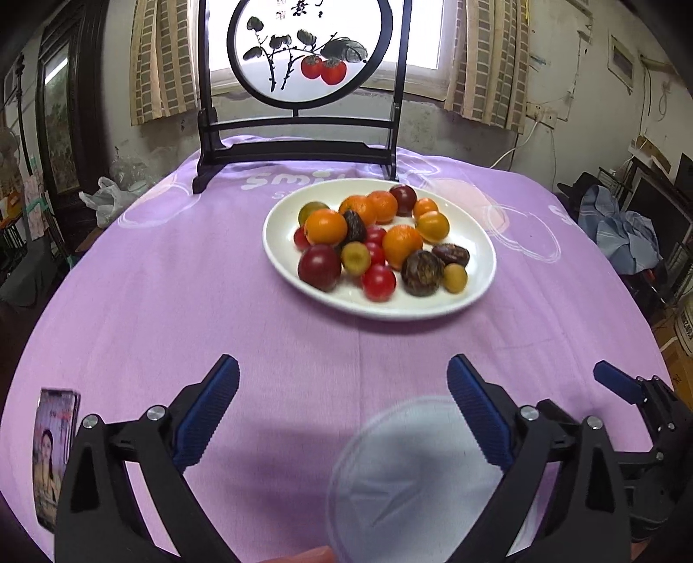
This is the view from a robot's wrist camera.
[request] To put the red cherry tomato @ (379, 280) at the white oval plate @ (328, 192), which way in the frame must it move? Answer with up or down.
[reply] up
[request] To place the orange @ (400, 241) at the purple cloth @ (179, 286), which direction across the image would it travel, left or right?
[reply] left
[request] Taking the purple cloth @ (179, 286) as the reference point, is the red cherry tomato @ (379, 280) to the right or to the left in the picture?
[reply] right
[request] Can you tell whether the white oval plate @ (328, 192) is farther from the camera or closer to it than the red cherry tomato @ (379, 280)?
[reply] farther
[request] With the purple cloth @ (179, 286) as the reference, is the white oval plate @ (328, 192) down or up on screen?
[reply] up
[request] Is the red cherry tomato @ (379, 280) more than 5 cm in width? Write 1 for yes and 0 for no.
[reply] 0
